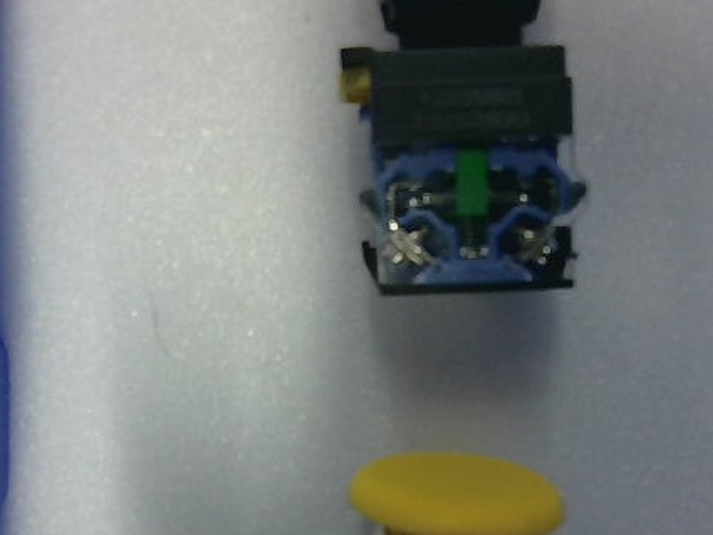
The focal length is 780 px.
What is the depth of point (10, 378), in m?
0.158
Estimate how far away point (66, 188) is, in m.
0.155
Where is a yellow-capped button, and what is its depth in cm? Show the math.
Position in the image: (430, 493)
Edge pixels: (351, 491), (562, 503)
Apparent size = sqrt((562 - 351)^2 + (503 - 491)^2) = 211 px
Actual size: about 3.8 cm
Depth = focal length * actual size / apparent size = 780 * 3.8 / 211 = 14.0 cm
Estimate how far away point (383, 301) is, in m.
0.158
